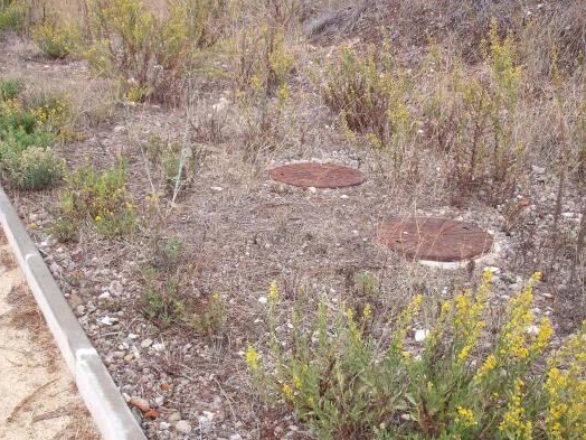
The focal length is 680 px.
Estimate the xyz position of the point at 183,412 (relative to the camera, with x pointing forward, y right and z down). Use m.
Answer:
(3.16, -0.51, 0.90)

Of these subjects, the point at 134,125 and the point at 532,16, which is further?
the point at 532,16

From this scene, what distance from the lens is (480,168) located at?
529cm

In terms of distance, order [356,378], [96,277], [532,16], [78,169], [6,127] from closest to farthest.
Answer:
[356,378], [96,277], [78,169], [6,127], [532,16]

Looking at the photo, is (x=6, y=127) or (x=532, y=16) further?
(x=532, y=16)

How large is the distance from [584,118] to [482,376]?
351cm

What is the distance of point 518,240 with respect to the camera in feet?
15.2

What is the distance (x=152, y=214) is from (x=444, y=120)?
2.80 m

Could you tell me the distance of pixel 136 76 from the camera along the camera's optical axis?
7.56m

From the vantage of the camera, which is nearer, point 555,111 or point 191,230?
point 191,230

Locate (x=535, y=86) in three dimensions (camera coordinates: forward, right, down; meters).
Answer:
(6.72, 2.38, -1.31)

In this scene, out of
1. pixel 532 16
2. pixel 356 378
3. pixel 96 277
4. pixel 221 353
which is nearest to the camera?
pixel 356 378

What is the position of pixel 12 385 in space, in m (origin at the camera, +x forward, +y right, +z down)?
(3.50, -1.45, 0.86)

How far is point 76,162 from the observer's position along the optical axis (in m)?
5.91

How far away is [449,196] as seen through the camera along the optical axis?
205 inches

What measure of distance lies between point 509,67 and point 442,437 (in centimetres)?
361

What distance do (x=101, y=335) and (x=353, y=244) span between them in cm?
176

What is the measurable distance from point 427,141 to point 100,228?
116 inches

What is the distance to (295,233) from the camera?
4.68m

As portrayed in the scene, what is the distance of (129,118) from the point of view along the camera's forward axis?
6.94m

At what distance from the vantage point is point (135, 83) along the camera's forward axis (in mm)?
7390

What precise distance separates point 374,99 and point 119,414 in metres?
4.23

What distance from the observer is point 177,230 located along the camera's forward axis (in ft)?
15.5
